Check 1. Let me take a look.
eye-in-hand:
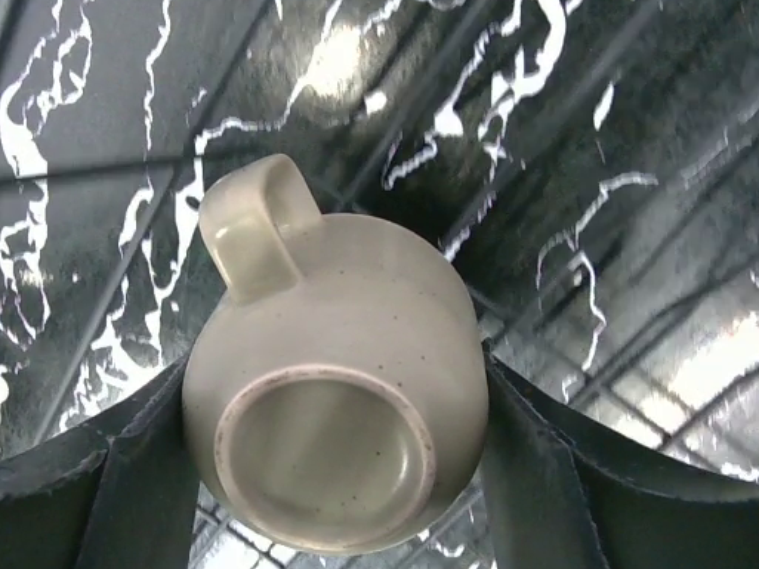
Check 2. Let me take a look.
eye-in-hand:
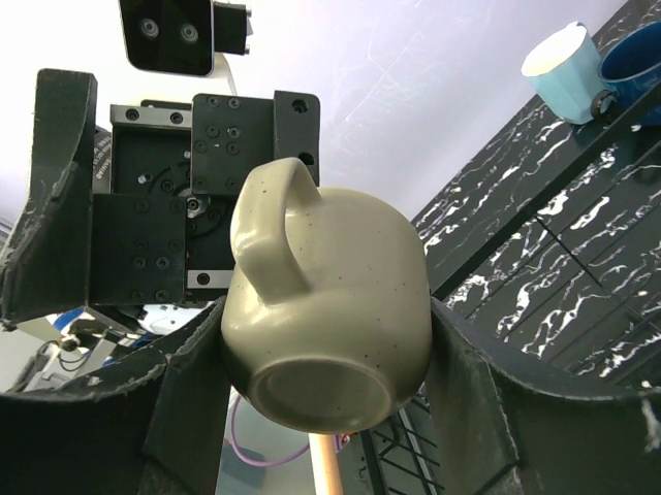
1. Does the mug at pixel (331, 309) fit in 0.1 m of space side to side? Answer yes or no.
Yes.
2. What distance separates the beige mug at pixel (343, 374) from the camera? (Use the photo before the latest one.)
0.097 m.
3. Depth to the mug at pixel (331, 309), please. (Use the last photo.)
0.094 m.
